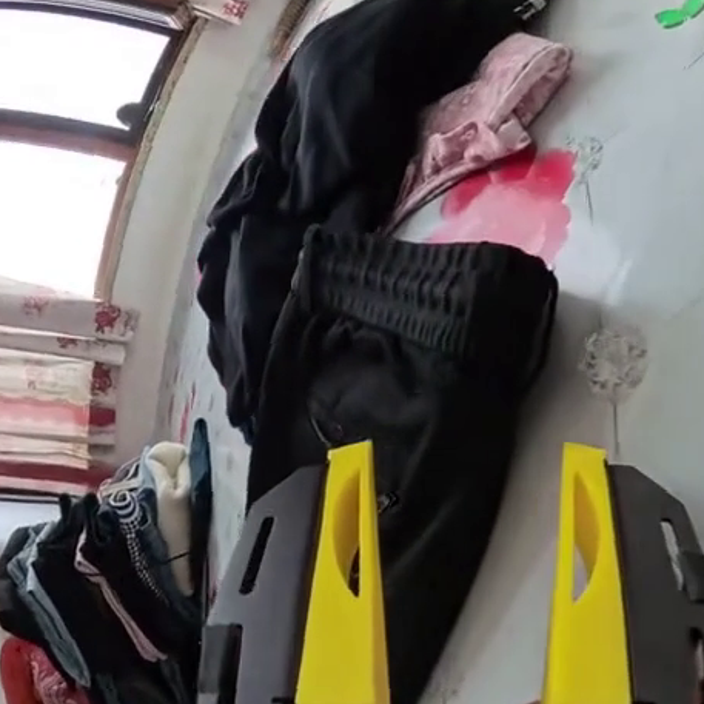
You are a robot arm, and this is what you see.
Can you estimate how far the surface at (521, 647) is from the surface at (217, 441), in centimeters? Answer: 80.9 cm
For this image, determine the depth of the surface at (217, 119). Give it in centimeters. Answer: 184.8 cm
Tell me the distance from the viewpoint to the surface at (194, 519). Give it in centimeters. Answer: 90.9 cm
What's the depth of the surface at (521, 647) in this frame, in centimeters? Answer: 17.1 cm
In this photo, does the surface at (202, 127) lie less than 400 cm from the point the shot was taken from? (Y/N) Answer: Y
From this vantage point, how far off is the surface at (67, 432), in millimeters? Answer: 1887 mm
